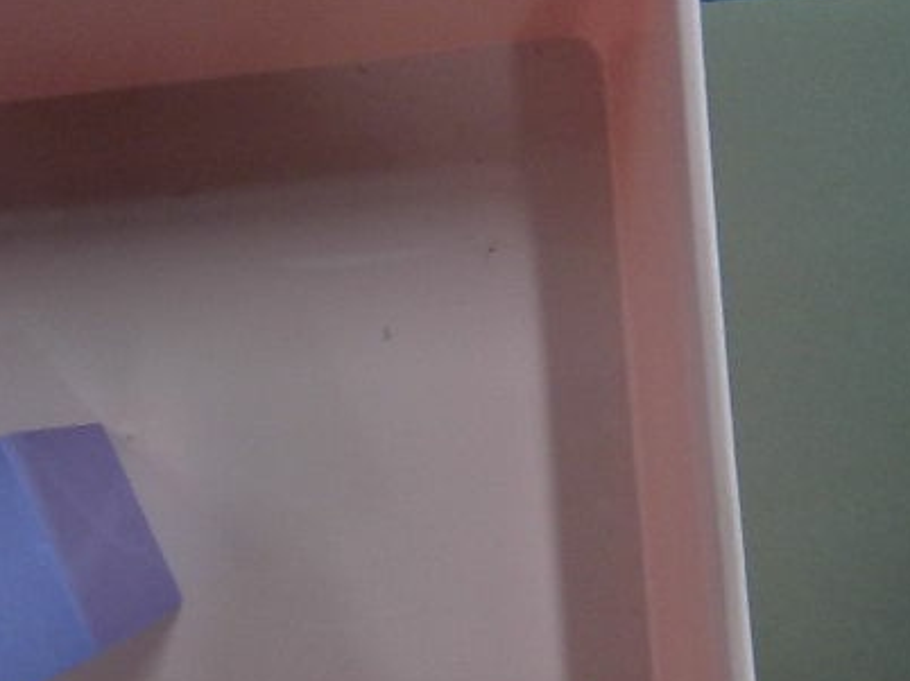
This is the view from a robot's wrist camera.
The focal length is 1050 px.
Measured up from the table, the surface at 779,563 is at 0mm.
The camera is 314mm above the table.
